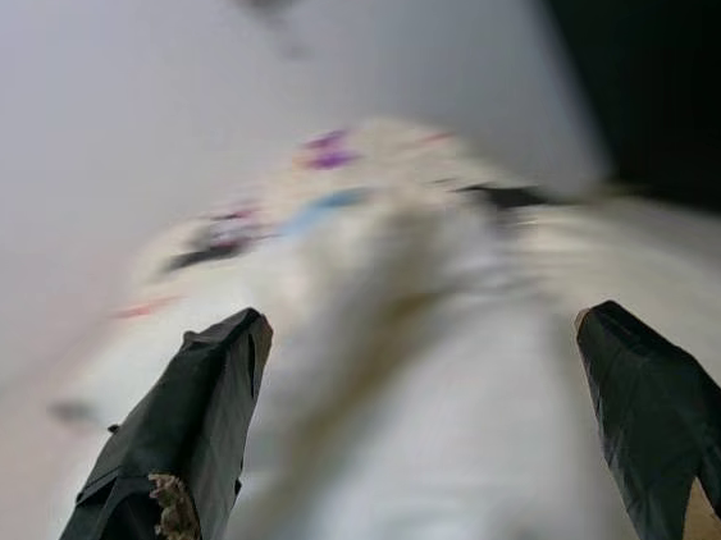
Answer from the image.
**Looking at this photo, what's the depth of the quilt @ (400,348)?**
23.6 centimeters

**Tell me which of point (364,516) and point (402,248) is more distant from the lens.**
point (402,248)

**How far is point (372,172) from me, looking through this camera?**
82.6 centimeters

**Now determine: point (432,351) or point (177,421), which is farther from the camera?**
point (432,351)

**Compare point (238,26) with point (523,485): which one is closer to the camera?**
point (523,485)

